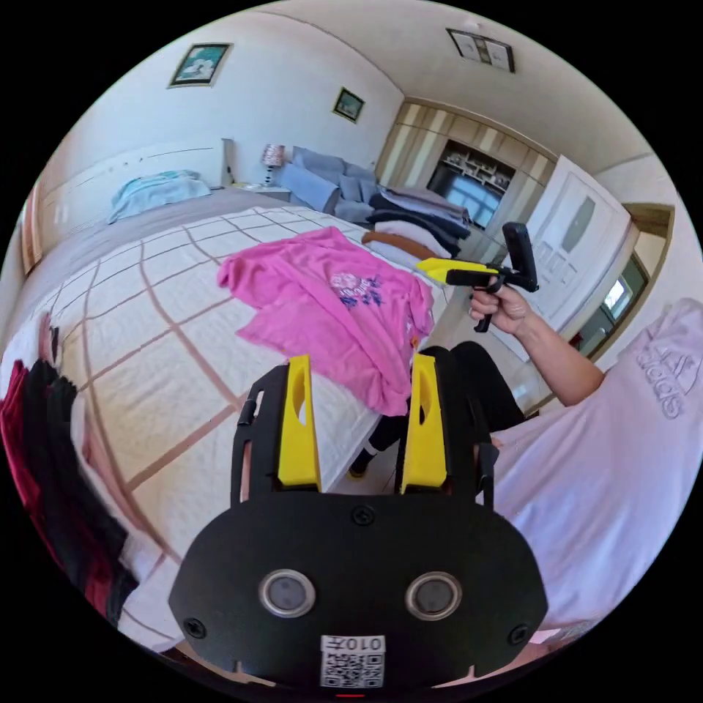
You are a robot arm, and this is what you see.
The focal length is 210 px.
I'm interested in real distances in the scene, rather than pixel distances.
Input: Let me check the distance from pixel column 464, row 189 to pixel column 373, row 271. Tell me briefly.
Output: About 400.3 cm apart.
Input: Let me check the distance from pixel column 206, row 259 to pixel column 491, row 347. Tell me briefly.
Output: About 243.7 cm apart.
Input: Let me check the distance from pixel column 206, row 222 to pixel column 490, row 419. Tell me briefly.
Output: About 120.8 cm apart.
Input: Can you tell how far pixel column 464, row 189 is from the camera? Answer in a sentence.
Output: It's roughly 264.3 cm from the lens.
